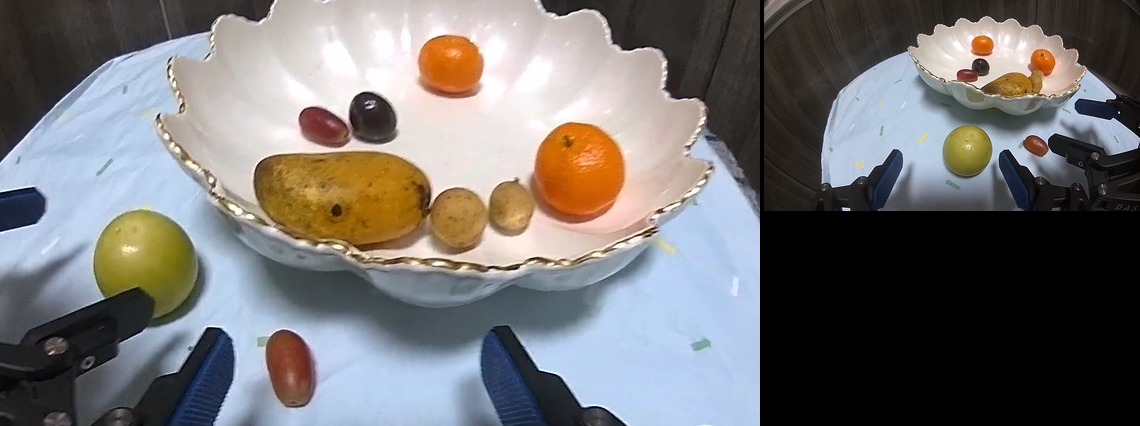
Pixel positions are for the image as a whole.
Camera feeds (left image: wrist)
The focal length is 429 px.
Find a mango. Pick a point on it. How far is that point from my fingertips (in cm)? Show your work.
Where the fingertips would meet: at (360, 335), depth ≈ 12.9 cm
Mango: at (343, 198), depth ≈ 16.0 cm
Forward = object depth - fingertip depth = 16.0 - 12.9 = 3.1 cm
Right of the fingertips ≈ -0.6 cm
Down from the fingertips ≈ -4.4 cm
Total distance = √(forward² + right² + down²) = √(3.1² + (-0.6)² + (-4.4)²) = 5.4 cm
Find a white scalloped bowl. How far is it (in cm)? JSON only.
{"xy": [488, 288], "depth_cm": 11.9}
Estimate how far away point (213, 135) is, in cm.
20.2
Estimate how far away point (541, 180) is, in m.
0.190
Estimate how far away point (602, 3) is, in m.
0.372
